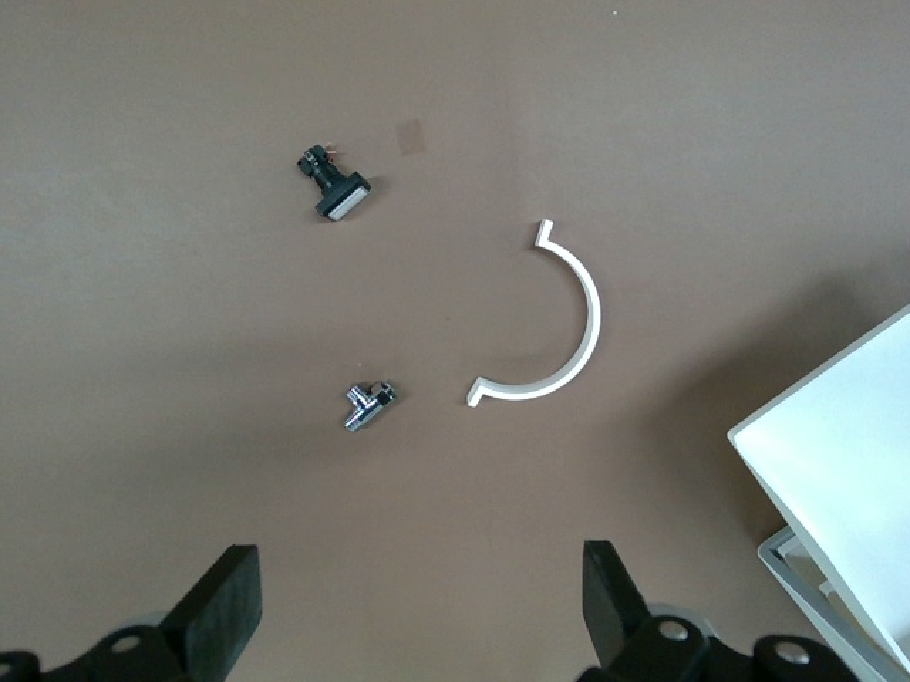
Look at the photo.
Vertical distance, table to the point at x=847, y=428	149 mm.
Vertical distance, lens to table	539 mm.
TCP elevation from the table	391 mm.
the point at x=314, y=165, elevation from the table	16 mm.
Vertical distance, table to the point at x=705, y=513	0 mm.
